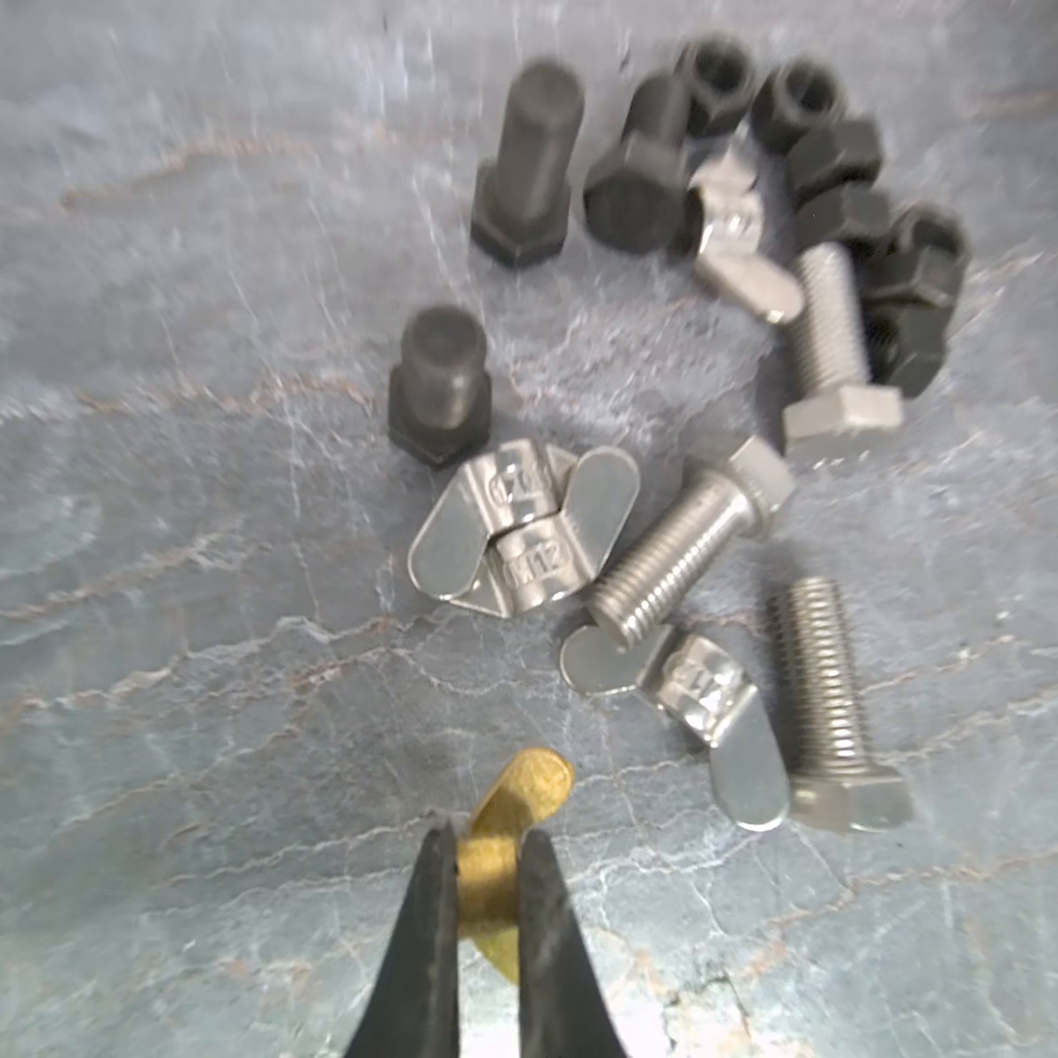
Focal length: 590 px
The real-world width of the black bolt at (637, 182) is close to 0.02 metres.
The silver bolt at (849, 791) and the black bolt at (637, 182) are 0.13 metres apart.
